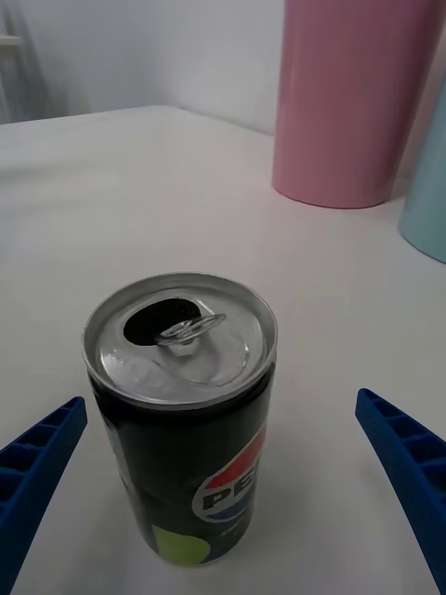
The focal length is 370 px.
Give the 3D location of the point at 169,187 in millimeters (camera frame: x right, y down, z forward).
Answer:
(-64, -145, 470)

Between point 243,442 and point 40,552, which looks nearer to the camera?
point 243,442

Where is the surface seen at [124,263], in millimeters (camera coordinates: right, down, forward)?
(-83, -32, 321)

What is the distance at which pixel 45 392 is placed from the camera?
20.9 centimetres

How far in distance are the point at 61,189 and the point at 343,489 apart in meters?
0.455

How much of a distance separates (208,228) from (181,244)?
4.4 centimetres

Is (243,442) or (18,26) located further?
(18,26)

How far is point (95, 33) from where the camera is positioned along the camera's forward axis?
1.045 m

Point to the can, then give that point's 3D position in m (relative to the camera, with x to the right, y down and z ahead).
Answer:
[181, 417], at (-0.009, 0.027, 0.083)

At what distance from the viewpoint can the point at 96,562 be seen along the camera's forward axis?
0.143 m

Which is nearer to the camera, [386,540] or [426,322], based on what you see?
[386,540]

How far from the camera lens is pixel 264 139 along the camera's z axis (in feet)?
2.170

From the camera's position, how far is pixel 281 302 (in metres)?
0.279

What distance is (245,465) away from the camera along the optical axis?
0.352 feet

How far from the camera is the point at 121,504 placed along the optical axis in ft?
0.527

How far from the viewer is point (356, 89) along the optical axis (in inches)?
13.53

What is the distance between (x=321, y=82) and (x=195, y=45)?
20.50 inches

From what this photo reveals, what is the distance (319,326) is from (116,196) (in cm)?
30.5
